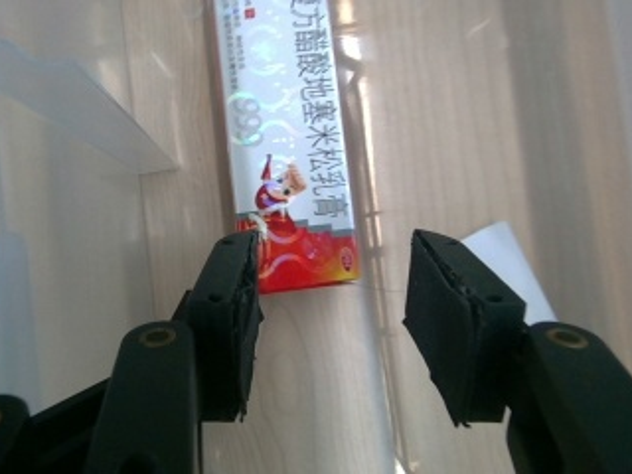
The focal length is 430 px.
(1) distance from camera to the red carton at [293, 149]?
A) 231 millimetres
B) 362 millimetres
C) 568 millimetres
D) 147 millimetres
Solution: D)
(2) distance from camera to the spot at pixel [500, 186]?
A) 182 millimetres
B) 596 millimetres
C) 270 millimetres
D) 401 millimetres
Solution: A)
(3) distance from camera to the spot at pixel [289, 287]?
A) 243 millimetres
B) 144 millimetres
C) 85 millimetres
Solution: B)
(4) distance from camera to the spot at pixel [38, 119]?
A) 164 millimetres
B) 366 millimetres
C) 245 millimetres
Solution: A)
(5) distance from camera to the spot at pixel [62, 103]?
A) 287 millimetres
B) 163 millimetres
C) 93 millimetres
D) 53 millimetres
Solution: C)
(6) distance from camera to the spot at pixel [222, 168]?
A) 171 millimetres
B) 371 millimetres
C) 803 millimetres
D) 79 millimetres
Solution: A)
